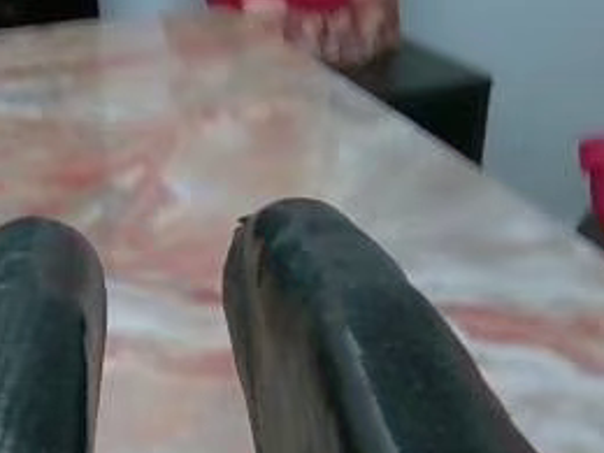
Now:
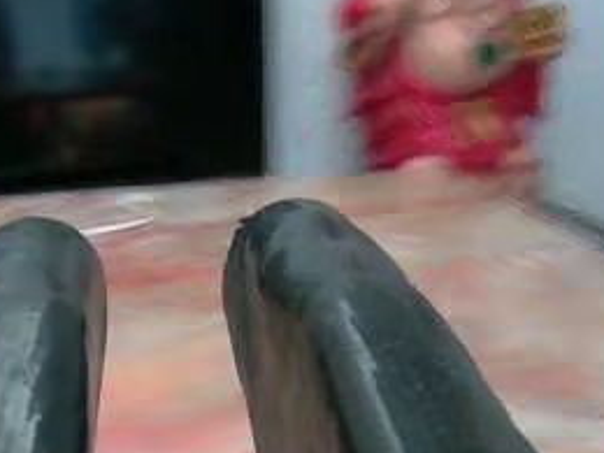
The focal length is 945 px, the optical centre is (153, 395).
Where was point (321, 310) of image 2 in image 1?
on the gripper
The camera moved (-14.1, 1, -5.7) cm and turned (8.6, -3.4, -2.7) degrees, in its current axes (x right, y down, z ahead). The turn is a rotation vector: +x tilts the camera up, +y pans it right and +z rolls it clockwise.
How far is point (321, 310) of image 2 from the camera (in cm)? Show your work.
Match in image 1: it moves with the camera, so can't triangulate
Depth by eye ≈ 7.6 cm
